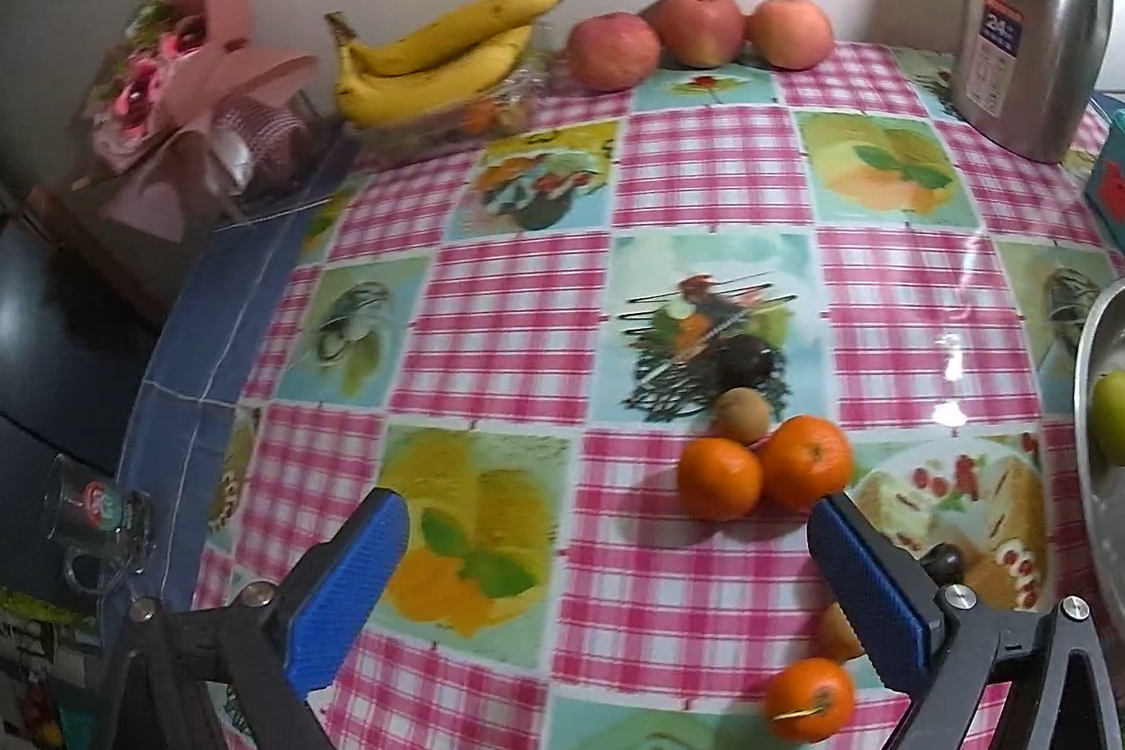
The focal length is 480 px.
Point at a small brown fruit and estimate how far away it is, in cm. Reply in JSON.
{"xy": [741, 415], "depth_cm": 19.8}
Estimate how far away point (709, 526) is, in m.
0.199
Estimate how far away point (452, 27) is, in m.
0.326
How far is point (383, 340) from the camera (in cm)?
29.5
